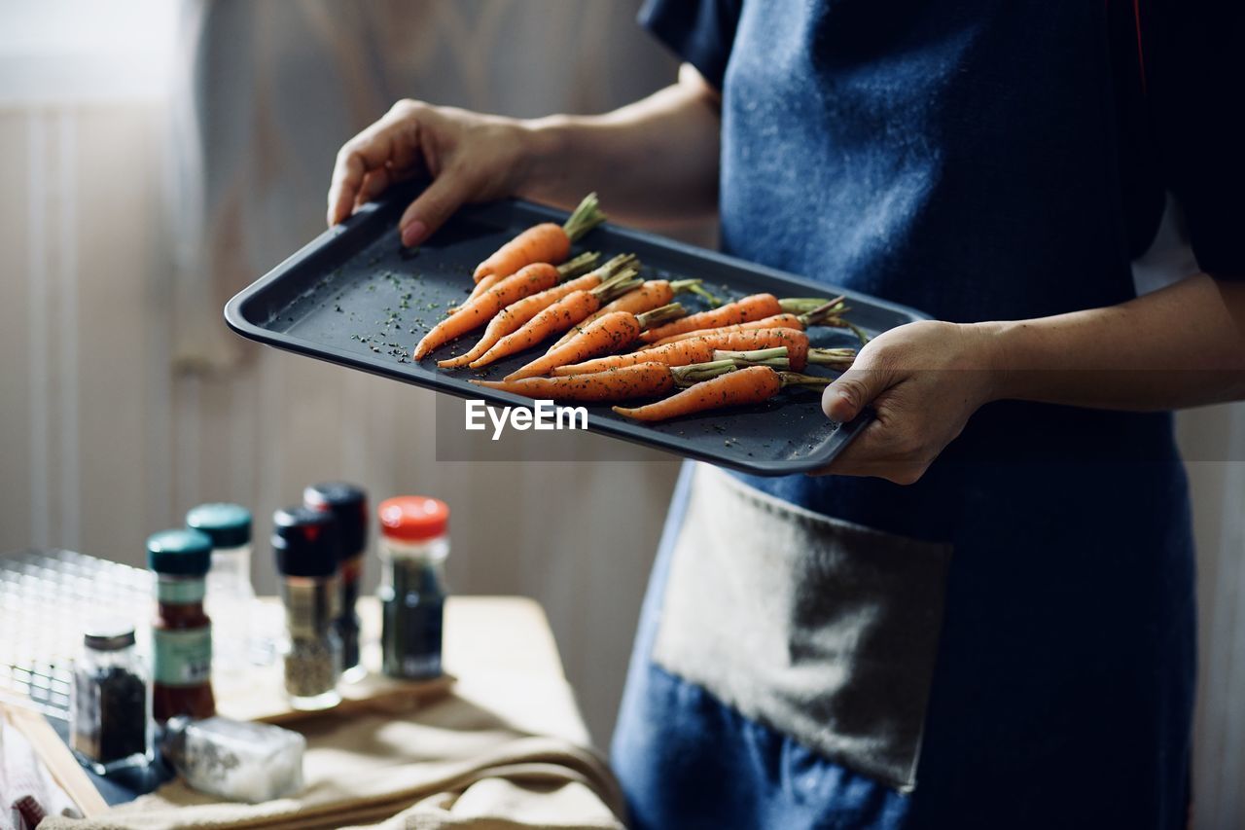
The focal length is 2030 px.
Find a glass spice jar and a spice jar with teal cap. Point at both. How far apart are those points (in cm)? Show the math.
Glass spice jar: at (307, 606), depth ~ 123.1 cm
Spice jar with teal cap: at (179, 625), depth ~ 116.8 cm
Difference across the image ~ 6.4 cm
Depth difference = 123.1 - 116.8 = 6.3 cm
Total distance = sqrt(difference across the image**2 + depth difference**2) = sqrt(6.4**2 + 6.3**2) = 9.0 cm
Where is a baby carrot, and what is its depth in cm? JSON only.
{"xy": [613, 382], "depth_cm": 107.4}
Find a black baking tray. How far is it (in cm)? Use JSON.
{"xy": [414, 293], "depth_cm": 113.6}
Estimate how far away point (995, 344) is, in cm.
105.8
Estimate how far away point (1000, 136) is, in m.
1.113
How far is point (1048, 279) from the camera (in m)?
1.130
